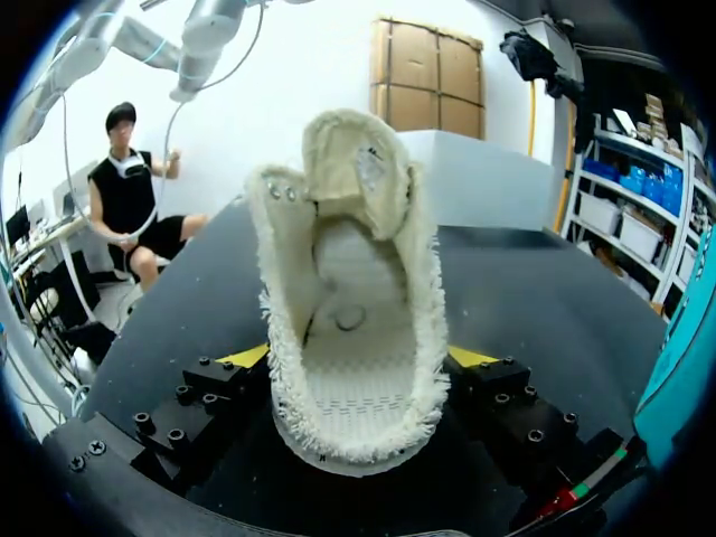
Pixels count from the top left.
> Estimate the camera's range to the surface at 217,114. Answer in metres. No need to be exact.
1.11
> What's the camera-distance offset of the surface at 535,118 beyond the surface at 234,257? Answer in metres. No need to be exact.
0.68
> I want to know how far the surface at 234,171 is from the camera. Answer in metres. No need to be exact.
1.33
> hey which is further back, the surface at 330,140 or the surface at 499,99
surface at 499,99
